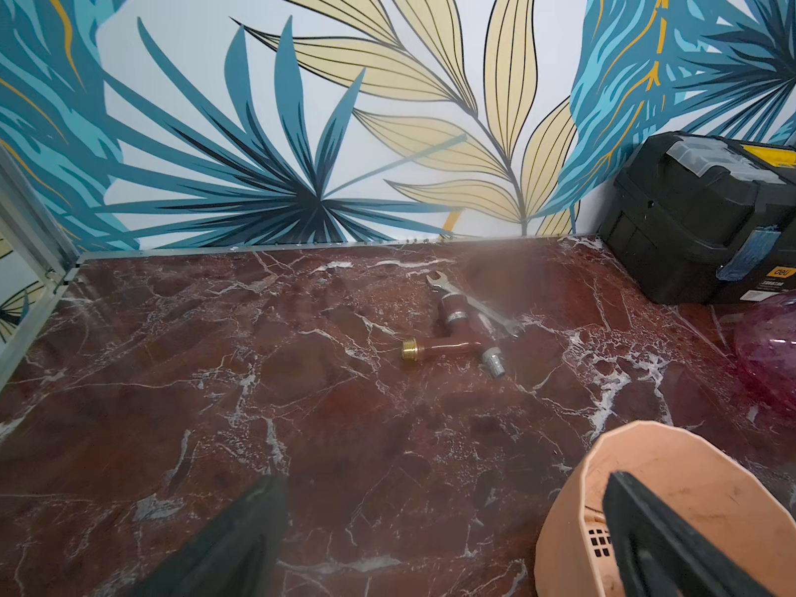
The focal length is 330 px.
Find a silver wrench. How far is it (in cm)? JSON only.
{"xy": [439, 282], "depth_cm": 46.3}
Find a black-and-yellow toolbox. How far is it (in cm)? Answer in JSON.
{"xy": [734, 220], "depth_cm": 40.9}
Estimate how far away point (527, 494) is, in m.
0.300
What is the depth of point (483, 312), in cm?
44.2
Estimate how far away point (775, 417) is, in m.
0.402
